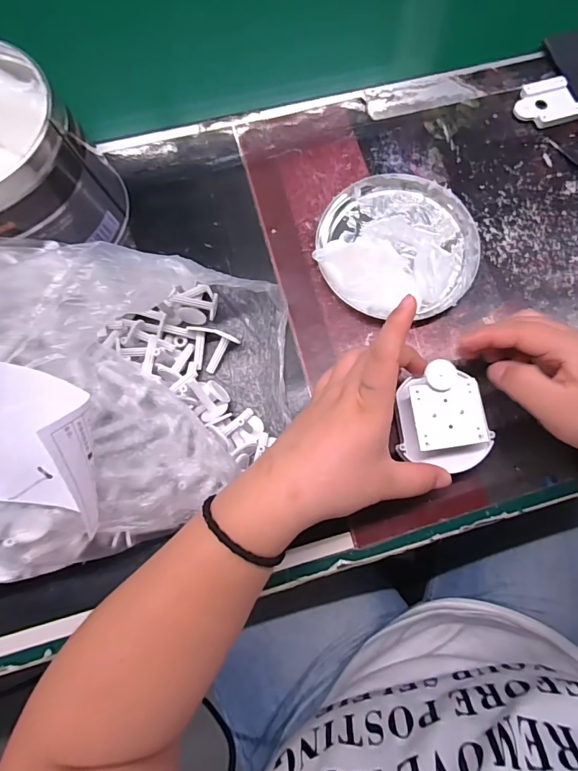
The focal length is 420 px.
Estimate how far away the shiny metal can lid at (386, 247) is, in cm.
33.4
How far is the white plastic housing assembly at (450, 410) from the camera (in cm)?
27.4
